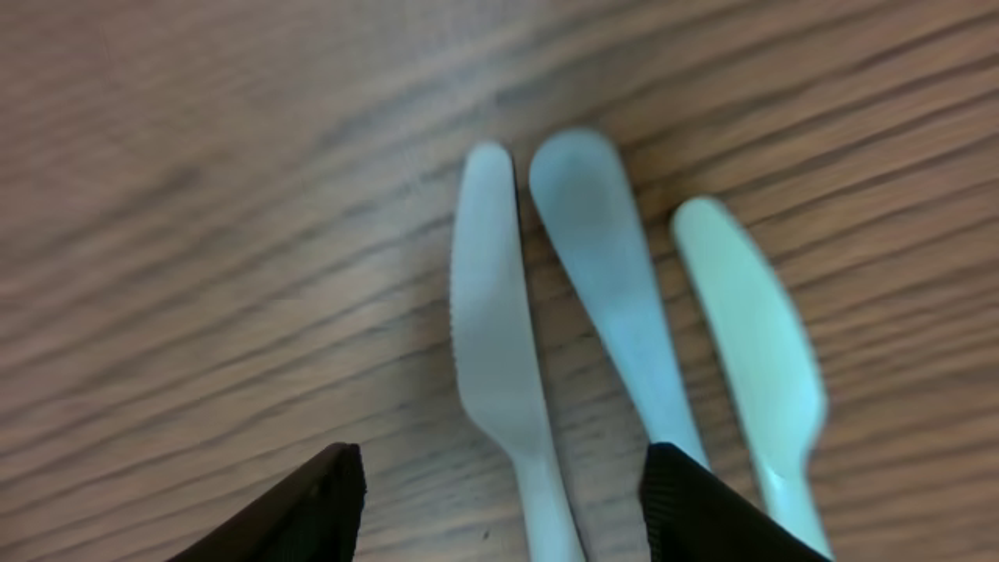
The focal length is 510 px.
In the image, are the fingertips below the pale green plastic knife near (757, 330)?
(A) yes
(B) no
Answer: (A)
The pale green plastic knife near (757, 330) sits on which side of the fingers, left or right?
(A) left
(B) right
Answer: (B)
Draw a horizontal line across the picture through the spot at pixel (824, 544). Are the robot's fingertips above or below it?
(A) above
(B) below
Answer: (A)
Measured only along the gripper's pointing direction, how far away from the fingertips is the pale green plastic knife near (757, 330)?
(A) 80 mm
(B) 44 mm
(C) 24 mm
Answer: (B)
